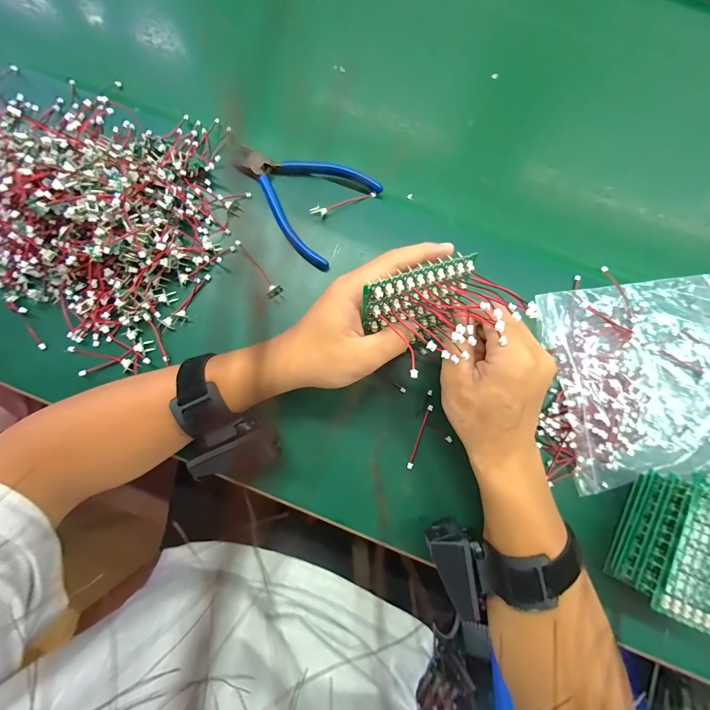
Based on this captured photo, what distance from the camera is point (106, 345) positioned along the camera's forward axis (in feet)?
1.04

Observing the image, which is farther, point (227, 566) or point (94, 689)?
point (227, 566)

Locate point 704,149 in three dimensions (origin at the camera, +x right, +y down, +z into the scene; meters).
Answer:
(0.502, -0.295, 0.496)

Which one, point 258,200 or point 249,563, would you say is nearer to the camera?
point 258,200

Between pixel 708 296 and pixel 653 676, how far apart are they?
64.9cm

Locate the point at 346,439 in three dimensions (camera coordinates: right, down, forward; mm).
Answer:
(-7, 75, 310)

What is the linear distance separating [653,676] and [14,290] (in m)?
1.03

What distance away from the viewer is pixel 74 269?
0.974ft

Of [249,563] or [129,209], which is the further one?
[249,563]

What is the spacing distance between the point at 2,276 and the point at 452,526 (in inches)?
17.59

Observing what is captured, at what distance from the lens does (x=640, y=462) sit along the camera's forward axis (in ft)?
0.99

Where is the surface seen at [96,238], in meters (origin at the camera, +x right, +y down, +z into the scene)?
(-0.211, -0.095, 0.281)

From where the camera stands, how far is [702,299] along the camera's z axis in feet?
1.04

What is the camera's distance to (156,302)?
317mm

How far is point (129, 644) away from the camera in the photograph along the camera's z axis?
0.26 m

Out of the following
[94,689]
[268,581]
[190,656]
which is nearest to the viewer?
[94,689]

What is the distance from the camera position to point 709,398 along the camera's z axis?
1.008ft

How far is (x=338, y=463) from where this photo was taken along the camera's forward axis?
30.5 cm

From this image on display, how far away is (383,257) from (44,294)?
1.036ft

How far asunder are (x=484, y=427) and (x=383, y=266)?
0.421 ft

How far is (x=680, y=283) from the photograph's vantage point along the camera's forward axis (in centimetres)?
31.7

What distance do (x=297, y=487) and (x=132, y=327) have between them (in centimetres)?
20.7

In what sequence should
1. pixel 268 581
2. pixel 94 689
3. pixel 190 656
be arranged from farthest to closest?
pixel 268 581
pixel 190 656
pixel 94 689
